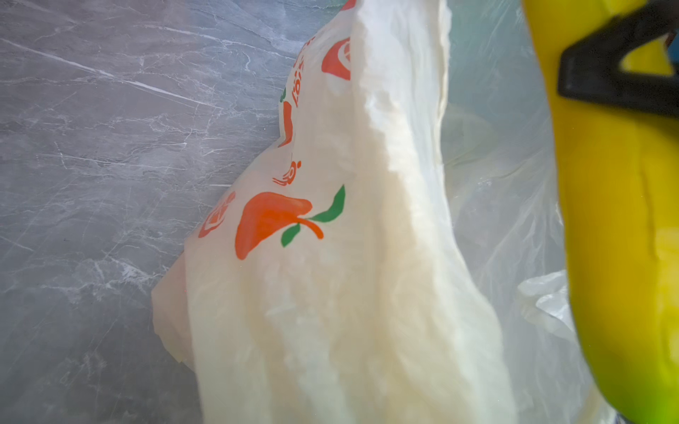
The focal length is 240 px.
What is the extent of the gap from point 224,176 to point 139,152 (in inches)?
4.03

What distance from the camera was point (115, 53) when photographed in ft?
1.118

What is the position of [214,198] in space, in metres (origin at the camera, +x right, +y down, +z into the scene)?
(-0.137, -0.011, 0.280)

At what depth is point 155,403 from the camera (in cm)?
20.1

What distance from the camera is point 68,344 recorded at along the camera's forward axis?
0.676 feet

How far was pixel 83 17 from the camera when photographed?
357 mm

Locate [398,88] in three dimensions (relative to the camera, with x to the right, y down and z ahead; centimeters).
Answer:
(1.7, -2.8, 6.1)

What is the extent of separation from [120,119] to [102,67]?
94 mm

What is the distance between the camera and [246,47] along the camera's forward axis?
390mm

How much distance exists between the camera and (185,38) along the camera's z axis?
37.5cm

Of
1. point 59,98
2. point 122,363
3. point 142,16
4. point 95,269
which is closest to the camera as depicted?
point 122,363

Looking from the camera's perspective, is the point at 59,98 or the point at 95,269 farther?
the point at 59,98

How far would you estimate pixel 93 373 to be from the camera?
7.93 inches

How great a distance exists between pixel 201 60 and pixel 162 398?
1.306 ft

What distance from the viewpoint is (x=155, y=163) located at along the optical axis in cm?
28.4

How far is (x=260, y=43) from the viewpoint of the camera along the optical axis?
1.312 ft

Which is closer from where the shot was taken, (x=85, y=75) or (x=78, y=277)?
(x=78, y=277)

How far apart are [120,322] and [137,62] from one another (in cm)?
32.9

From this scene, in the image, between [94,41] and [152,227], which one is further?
[94,41]

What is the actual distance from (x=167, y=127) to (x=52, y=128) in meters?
0.122

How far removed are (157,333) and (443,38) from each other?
28.9cm

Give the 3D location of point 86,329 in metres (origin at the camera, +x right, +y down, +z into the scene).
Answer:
(-0.219, 0.102, 0.212)

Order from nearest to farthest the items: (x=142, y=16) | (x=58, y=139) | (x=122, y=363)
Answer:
(x=122, y=363) → (x=58, y=139) → (x=142, y=16)
